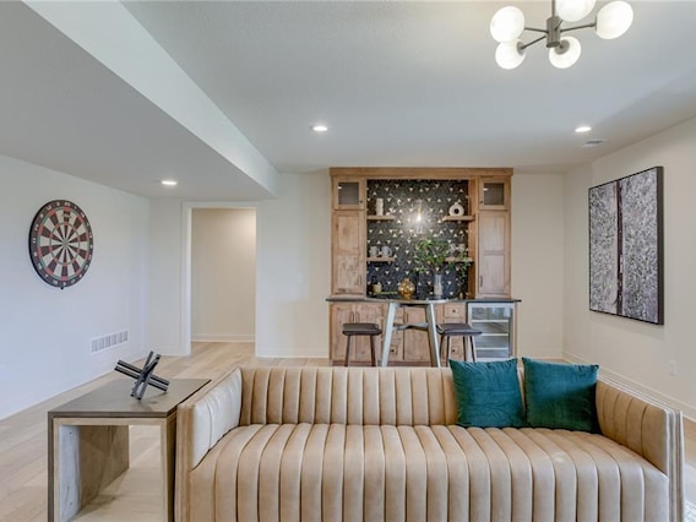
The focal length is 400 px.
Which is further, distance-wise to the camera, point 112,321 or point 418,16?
point 112,321

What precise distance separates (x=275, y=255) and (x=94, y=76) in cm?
392

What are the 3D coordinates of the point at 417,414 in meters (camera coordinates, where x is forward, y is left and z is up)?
(2.32, -0.40, -0.89)

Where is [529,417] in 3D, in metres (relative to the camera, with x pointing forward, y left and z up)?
(2.23, -1.02, -0.88)

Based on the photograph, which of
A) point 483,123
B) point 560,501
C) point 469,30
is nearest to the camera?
point 560,501

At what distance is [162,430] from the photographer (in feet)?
6.06

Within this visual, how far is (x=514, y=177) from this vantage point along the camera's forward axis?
18.6 ft

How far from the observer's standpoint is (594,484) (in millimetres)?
1751

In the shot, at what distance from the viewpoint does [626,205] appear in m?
4.19

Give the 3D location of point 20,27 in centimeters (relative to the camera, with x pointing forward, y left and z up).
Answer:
(151, 121, 86)

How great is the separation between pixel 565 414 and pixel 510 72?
210 centimetres

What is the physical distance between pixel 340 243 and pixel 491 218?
2.06 m

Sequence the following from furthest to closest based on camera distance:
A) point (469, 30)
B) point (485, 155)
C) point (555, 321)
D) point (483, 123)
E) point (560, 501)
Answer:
point (555, 321)
point (485, 155)
point (483, 123)
point (469, 30)
point (560, 501)

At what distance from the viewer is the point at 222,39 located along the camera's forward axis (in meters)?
2.20

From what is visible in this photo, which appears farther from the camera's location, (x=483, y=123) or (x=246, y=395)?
(x=483, y=123)

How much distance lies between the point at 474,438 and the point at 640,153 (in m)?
3.67

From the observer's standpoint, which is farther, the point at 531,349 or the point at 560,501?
the point at 531,349

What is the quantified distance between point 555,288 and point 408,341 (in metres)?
2.32

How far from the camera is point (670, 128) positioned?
361 centimetres

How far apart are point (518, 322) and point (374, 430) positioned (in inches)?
165

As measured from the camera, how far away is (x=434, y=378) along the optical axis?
2.42m

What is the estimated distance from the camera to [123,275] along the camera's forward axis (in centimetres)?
533

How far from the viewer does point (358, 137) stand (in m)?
3.93
